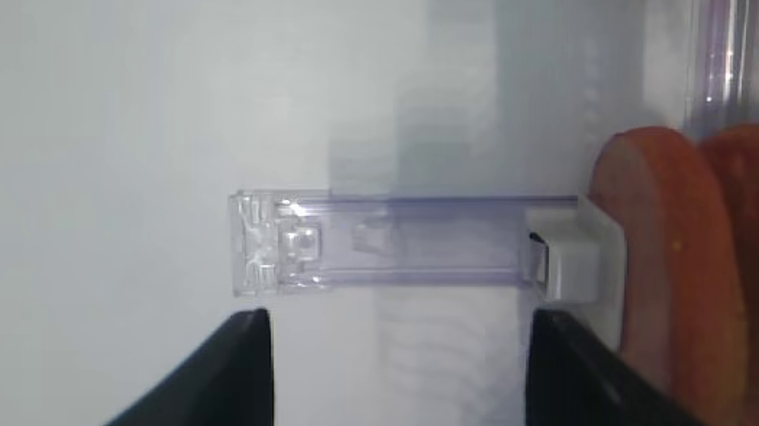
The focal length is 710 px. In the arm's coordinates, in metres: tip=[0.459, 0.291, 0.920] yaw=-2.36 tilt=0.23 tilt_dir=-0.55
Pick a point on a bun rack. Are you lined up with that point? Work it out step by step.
Bun rack: at (393, 241)
Going straight down, the gripper lands at: (414, 191)
Gap right in the picture ≈ -0.008 m
Gap up in the picture ≈ -0.018 m
Picture right, in the arm's axes = (cos(yaw), sin(yaw)) = (cos(-2.36), sin(-2.36)) = (-0.710, -0.704)
Picture up, in the arm's axes = (-sin(yaw), cos(yaw)) = (0.704, -0.710)
Move = gap right × picture right + gap up × picture up = -0.008 × (-0.710, -0.704) + (-0.018) × (0.704, -0.710) = (-0.007, 0.018) m
Goal = tip + move = (0.459, 0.291) + (-0.007, 0.018) = (0.452, 0.309) m
Length of the move = √((-0.007)² + 0.018²) = 0.019 m
Lined up (within 0.02 m)? 0.019 < 0.02, so yes
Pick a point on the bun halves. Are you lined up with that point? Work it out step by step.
Bun halves: at (717, 291)
Going straight down, the gripper lands at: (414, 191)
Gap right in the picture ≈ 0.071 m
Gap up in the picture ≈ -0.005 m
Picture right, in the arm's axes = (cos(yaw), sin(yaw)) = (cos(-2.36), sin(-2.36)) = (-0.710, -0.704)
Picture up, in the arm's axes = (-sin(yaw), cos(yaw)) = (0.704, -0.710)
Move = gap right × picture right + gap up × picture up = 0.071 × (-0.710, -0.704) + (-0.005) × (0.704, -0.710) = (-0.054, -0.046) m
Goal = tip + move = (0.459, 0.291) + (-0.054, -0.046) = (0.405, 0.245) m
Length of the move = √((-0.054)² + (-0.046)²) = 0.071 m
Lined up (within 0.02 m)? 0.071 ≥ 0.02, so no
